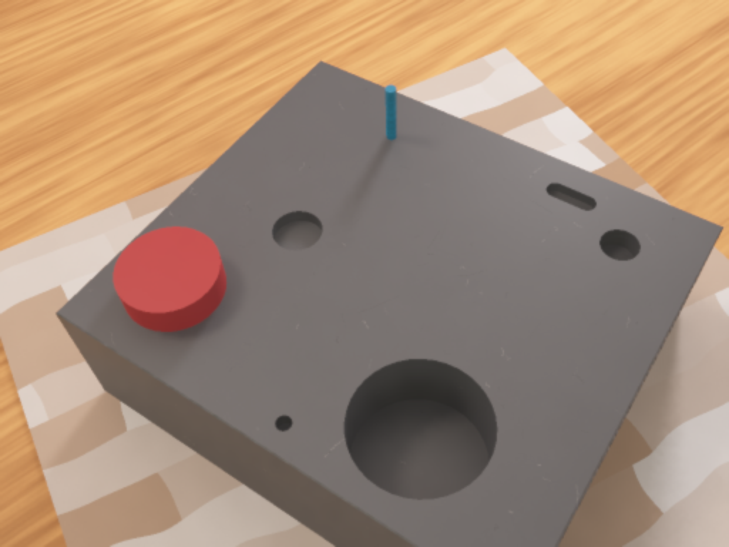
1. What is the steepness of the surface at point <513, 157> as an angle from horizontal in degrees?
0
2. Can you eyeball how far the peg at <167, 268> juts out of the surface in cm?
1
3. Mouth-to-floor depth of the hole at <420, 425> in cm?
3
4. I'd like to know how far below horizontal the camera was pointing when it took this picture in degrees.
54
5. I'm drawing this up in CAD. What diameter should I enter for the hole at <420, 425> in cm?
5
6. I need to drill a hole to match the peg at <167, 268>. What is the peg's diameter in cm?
4
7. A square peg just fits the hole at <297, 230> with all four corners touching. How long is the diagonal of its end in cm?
2
